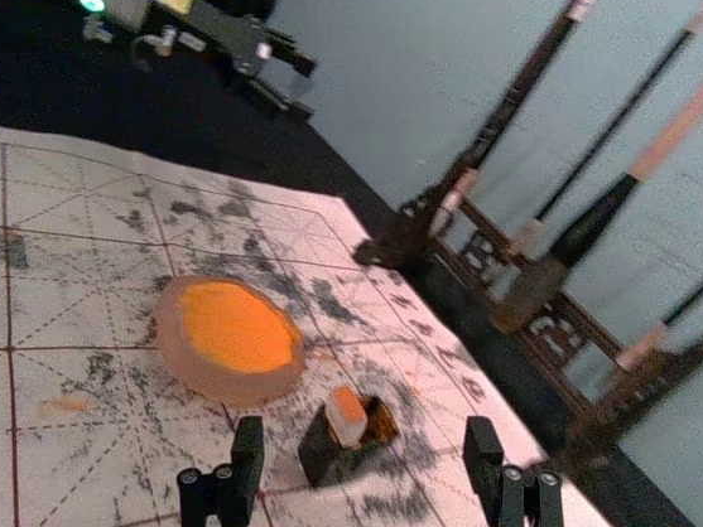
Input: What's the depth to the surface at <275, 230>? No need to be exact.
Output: 47 centimeters.
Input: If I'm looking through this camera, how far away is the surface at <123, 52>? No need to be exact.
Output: 66 centimeters.
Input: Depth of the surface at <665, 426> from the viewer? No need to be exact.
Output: 43 centimeters.
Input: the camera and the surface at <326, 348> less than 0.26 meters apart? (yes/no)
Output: No.
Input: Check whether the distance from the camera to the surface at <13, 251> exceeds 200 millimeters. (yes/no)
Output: Yes.
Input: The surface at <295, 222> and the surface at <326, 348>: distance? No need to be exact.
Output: 18 centimeters.
